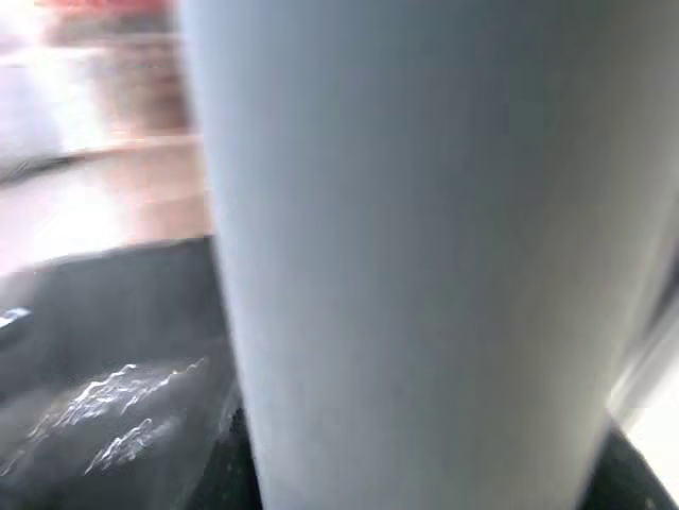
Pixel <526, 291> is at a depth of 4.6 cm.
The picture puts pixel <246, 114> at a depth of 4.6 cm.
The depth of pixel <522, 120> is 3.9 cm.
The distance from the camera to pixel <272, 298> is 5.6 cm.
